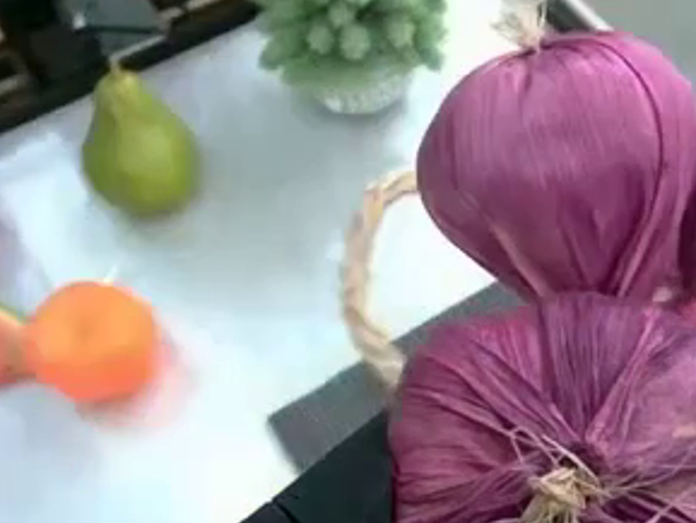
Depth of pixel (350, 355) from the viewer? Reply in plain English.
Estimated at 55.2cm.
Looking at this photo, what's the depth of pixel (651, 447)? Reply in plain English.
About 7.8cm.
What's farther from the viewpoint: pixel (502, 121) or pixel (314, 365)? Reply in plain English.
Pixel (314, 365) is the more distant one.
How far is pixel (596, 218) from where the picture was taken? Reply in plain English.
Depth: 9.9cm.
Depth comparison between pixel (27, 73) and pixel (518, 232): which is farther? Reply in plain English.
Pixel (27, 73) is further away.
